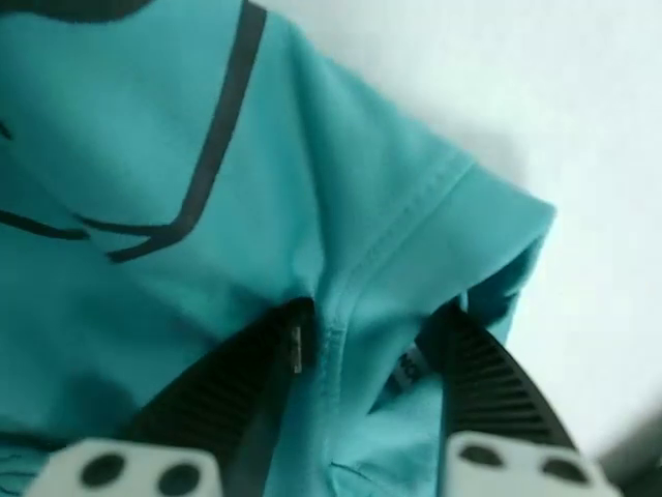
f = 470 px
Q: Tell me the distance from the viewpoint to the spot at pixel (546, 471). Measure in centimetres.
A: 7.3cm
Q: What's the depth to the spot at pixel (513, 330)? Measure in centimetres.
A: 12.4cm
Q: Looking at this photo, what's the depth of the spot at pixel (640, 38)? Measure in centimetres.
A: 9.3cm
